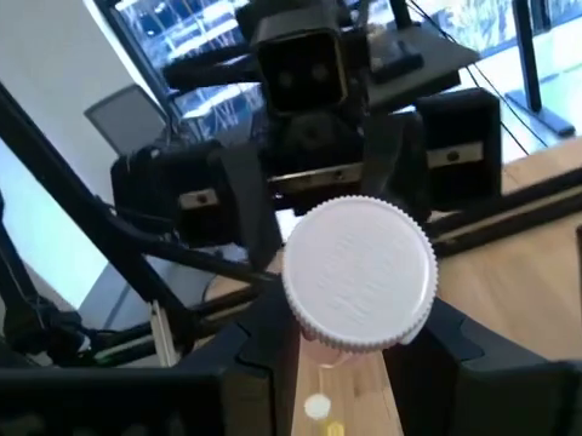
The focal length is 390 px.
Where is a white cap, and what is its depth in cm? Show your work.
Location: (359, 262)
Edge pixels: (360, 196), (360, 351)
Span in the image = 351 - 196 = 155 px
Physical span ~ 2.8 cm
Depth = focal length * physical span / span in the image = 390 * 2.8 / 155 = 7.0 cm
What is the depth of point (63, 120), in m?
2.884
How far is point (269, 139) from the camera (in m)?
0.209
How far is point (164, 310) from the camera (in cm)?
63.7
